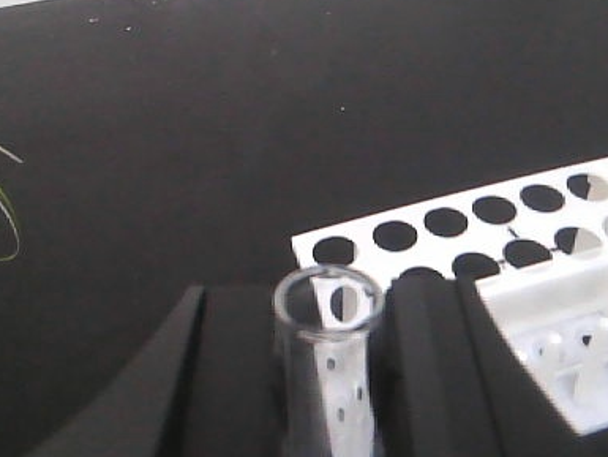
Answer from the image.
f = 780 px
Query: If I'm looking through this camera, how far away is the white holed tube rack located at (534, 258) in centimetres? Digits only.
Result: 38.9
Query: distance from pixel (311, 166) to the white holed tube rack located at (534, 258) in centimetres? Digits only.
Result: 22.6
Query: Tell me how far into the scene pixel (479, 441) sits, measured from the camera. Report lengths in centimetres. Digits only.
Result: 8.4
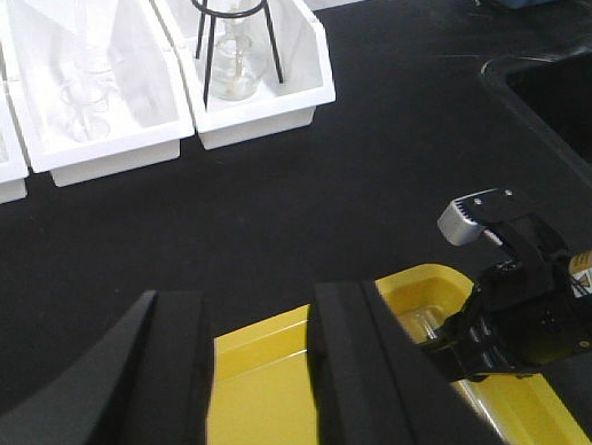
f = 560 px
Query: If I'm looking through this camera, how far away is pixel (105, 17) in centimetres? Digits only.
Result: 64.9
Query: distance from pixel (199, 180) to pixel (105, 17) in centimetres? Digits only.
Result: 24.4
Query: Tell me how far into the scene pixel (481, 137) sits, measured from the camera. Report lengths in centimetres. Digits only.
Result: 66.5
